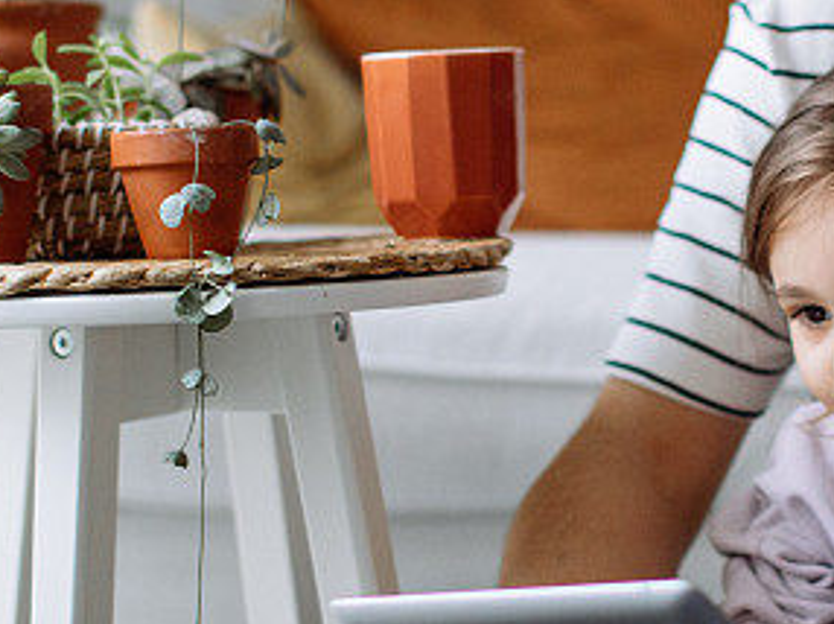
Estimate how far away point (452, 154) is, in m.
1.19
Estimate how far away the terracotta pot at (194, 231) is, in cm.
106.8
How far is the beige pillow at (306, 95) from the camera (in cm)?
215.0
